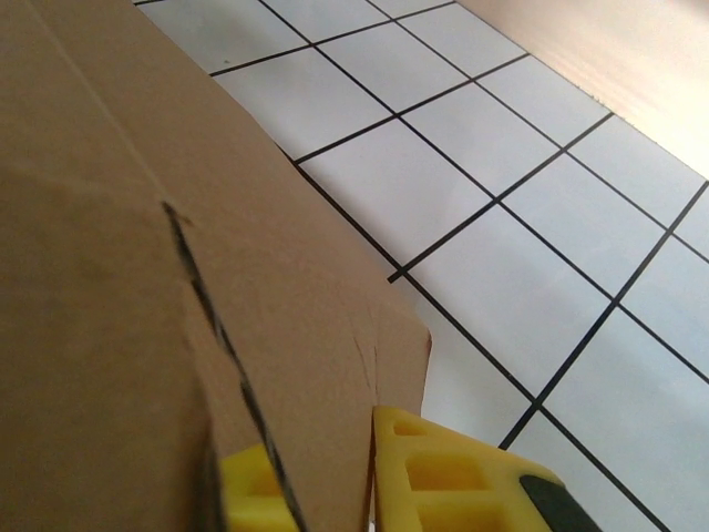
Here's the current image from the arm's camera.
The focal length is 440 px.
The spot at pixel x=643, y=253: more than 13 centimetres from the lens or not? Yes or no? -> Yes.
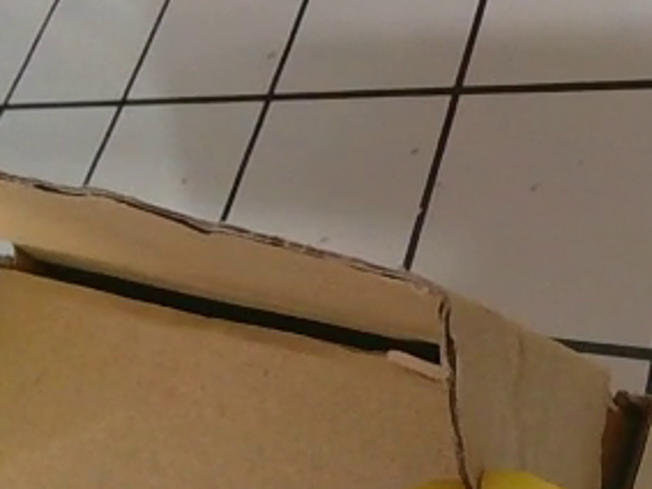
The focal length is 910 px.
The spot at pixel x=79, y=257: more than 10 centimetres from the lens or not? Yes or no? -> Yes.
